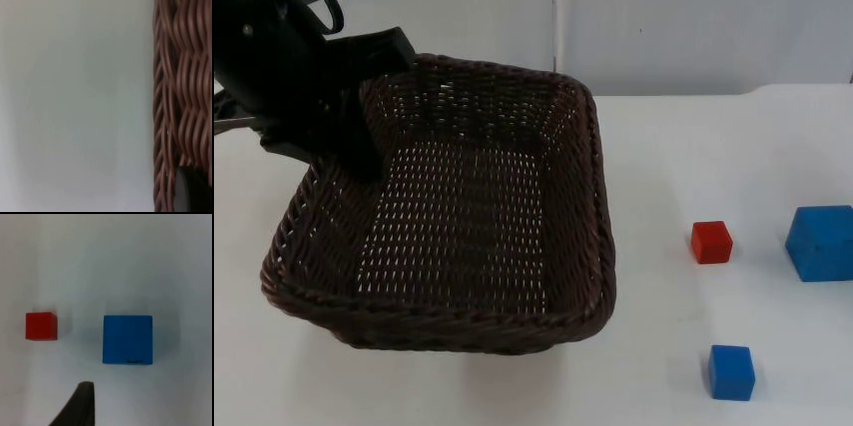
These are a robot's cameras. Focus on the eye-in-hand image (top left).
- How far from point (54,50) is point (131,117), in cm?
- 10.0cm
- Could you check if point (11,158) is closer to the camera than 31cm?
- yes
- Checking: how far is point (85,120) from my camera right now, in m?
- 0.257m
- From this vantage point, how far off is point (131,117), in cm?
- 27.3cm
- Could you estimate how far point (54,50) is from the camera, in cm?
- 23.7cm
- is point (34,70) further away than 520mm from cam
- no
